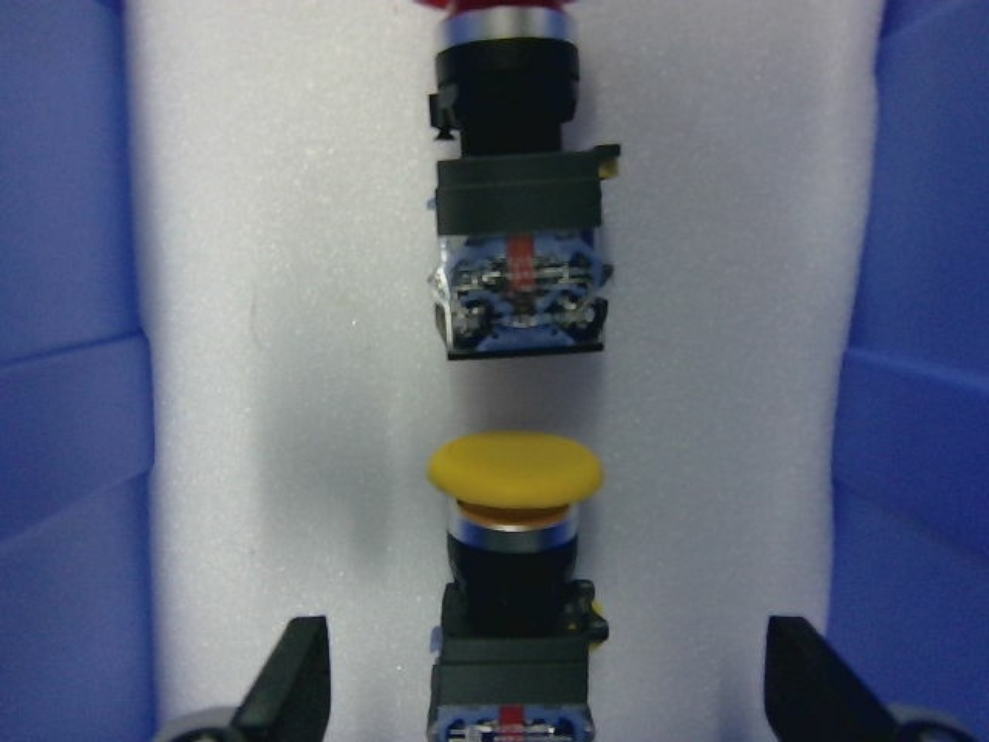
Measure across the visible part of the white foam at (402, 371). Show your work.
Physical size ≈ 16.5 cm
Edges: (155, 371), (836, 371)
Size in the image = 836 − 155 = 681 px
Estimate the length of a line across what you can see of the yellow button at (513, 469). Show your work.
Physical size ≈ 3.9 cm
Edges: (428, 469), (601, 469)
Size in the image = 601 − 428 = 173 px
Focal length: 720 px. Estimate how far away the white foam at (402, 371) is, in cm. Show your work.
Distance from the camera = focal length × physical size / size in the image = 720 × 16.5 / 681 = 17.4 cm
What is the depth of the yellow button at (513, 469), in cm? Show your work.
Distance from the camera = focal length × physical size / size in the image = 720 × 3.9 / 173 = 16.2 cm
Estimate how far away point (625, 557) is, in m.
0.18
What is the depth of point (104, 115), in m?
0.15
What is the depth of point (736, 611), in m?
0.18
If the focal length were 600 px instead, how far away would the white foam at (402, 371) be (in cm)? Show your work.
Distance from the camera = focal length × physical size / size in the image = 600 × 16.5 / 681 = 14.5 cm
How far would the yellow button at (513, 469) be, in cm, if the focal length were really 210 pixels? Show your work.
Distance from the camera = focal length × physical size / size in the image = 210 × 3.9 / 173 = 4.7 cm
